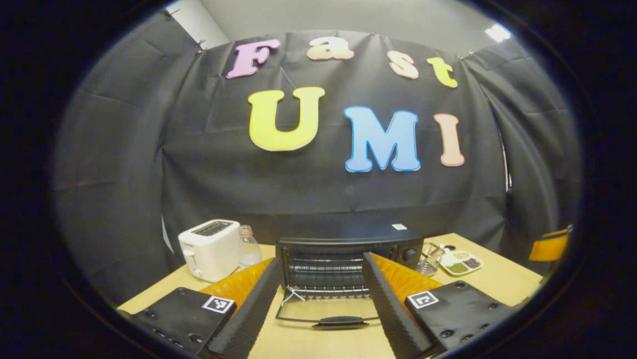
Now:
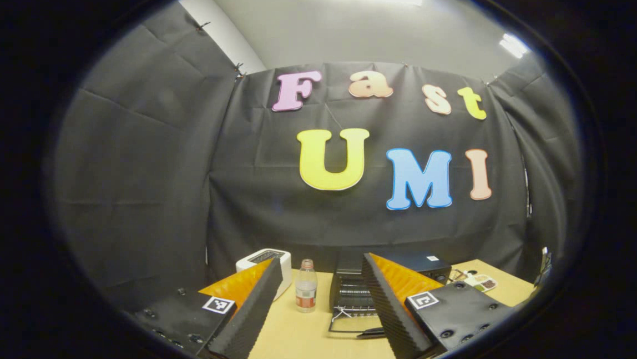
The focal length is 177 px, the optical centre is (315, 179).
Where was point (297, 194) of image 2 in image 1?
[248, 158]
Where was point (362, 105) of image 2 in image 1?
[319, 67]
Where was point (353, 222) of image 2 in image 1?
[308, 187]
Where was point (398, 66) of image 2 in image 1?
[364, 34]
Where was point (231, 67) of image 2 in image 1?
[193, 44]
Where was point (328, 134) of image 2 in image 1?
[281, 94]
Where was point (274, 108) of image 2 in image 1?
[228, 75]
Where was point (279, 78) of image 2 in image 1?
[238, 48]
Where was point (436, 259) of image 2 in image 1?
[403, 228]
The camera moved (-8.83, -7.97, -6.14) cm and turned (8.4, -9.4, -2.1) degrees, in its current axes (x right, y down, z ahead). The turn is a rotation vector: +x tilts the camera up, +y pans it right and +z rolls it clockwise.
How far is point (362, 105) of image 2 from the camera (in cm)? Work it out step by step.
In image 1: (319, 67)
Lens distortion: too large to triangulate
Estimated depth ≈ 88.0 cm
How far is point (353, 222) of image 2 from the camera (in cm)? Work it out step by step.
In image 1: (308, 187)
Lens distortion: too large to triangulate
Estimated depth ≈ 79.3 cm
